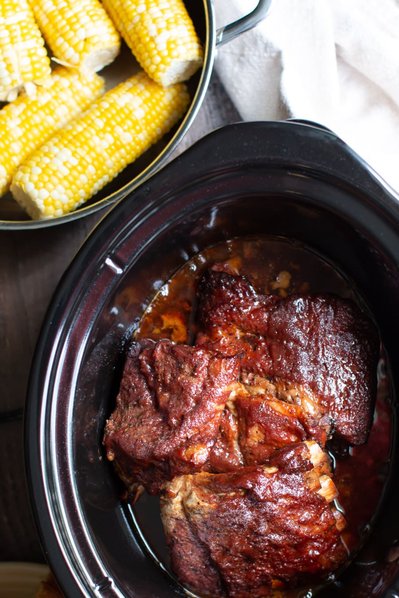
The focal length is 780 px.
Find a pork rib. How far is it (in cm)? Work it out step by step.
Position in the image: (296, 344)
Edges: (199, 286), (375, 392)
Apparent span = √((375 − 199)² + (392 − 286)²) = 205 px
Actual span ≈ 14.0 cm
Depth = focal length × actual span ÷ apparent span = 780 × 14.0 ÷ 205 = 53.3 cm
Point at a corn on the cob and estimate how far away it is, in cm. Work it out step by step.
Position in the image: (97, 146)
Edges: (21, 205), (183, 83)
Apparent span = √((183 − 21)² + (205 − 83)²) = 203 px
Actual span ≈ 14.5 cm
Depth = focal length × actual span ÷ apparent span = 780 × 14.5 ÷ 203 = 55.7 cm
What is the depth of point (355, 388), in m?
0.53
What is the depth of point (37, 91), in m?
0.57
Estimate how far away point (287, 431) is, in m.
0.50
